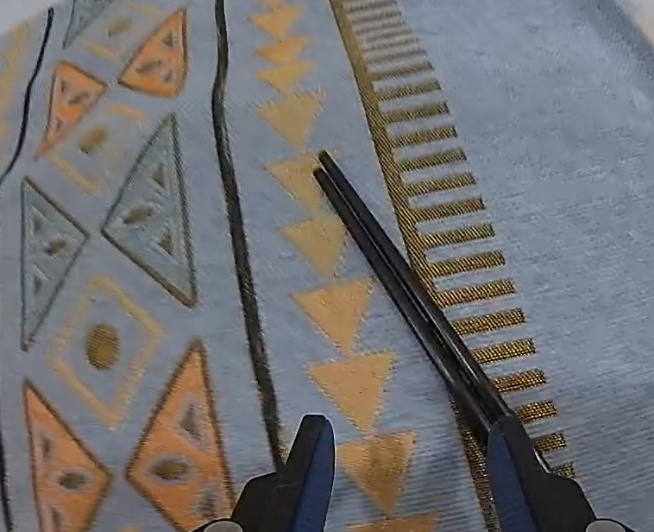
Out of the point at (320, 485) and the point at (348, 140), which is closer in?
the point at (320, 485)
How far off is the point at (431, 79) from the point at (509, 104)?
about 3.3 centimeters
depth check: the point at (268, 166) vs the point at (536, 196), which is farther
the point at (268, 166)
